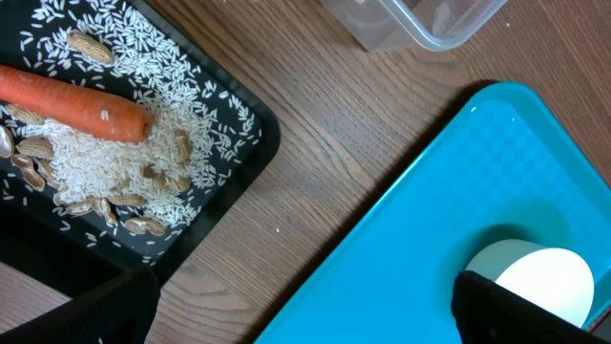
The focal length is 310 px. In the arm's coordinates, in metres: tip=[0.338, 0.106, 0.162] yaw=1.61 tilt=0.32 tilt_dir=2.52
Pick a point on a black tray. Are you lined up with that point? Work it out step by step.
Black tray: at (43, 251)
Going straight down, the gripper lands at: (265, 172)
Gap right in the image ≈ -0.161 m
Gap up in the image ≈ -0.051 m
Image right, in the arm's axes = (cos(yaw), sin(yaw)) = (cos(1.61), sin(1.61)) = (-0.039, 0.999)
Image up, in the arm's axes = (-sin(yaw), cos(yaw)) = (-0.999, -0.039)
Move = gap right × image right + gap up × image up = -0.161 × (-0.039, 0.999) + (-0.051) × (-0.999, -0.039) = (0.057, -0.159) m
Target = tip + move = (0.338, 0.106) + (0.057, -0.159) = (0.395, -0.053) m
Length of the move = √(0.057² + (-0.159)²) = 0.169 m
Lined up (within 0.02 m)? 0.169 ≥ 0.02, so no
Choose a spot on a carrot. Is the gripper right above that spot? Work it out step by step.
Carrot: at (77, 105)
Going straight down, the gripper lands at: (265, 172)
Gap right in the image ≈ -0.120 m
Gap up in the image ≈ 0.053 m
Image right, in the arm's axes = (cos(yaw), sin(yaw)) = (cos(1.61), sin(1.61)) = (-0.039, 0.999)
Image up, in the arm's axes = (-sin(yaw), cos(yaw)) = (-0.999, -0.039)
Move = gap right × image right + gap up × image up = -0.120 × (-0.039, 0.999) + 0.053 × (-0.999, -0.039) = (-0.048, -0.122) m
Target = tip + move = (0.338, 0.106) + (-0.048, -0.122) = (0.290, -0.016) m
Length of the move = √((-0.048)² + (-0.122)²) = 0.131 m
Lined up (within 0.02 m)? 0.131 ≥ 0.02, so no
